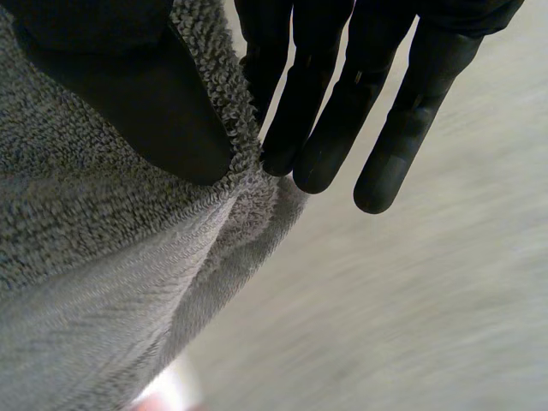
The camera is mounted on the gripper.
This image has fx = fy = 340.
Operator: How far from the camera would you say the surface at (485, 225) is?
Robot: 56.8 cm.
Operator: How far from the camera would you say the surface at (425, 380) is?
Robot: 60.2 cm.
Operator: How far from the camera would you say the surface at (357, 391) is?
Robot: 61.0 cm.
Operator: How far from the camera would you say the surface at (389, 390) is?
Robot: 60.7 cm.
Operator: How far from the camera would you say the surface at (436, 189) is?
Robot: 56.5 cm.
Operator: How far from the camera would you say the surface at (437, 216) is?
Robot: 57.0 cm.
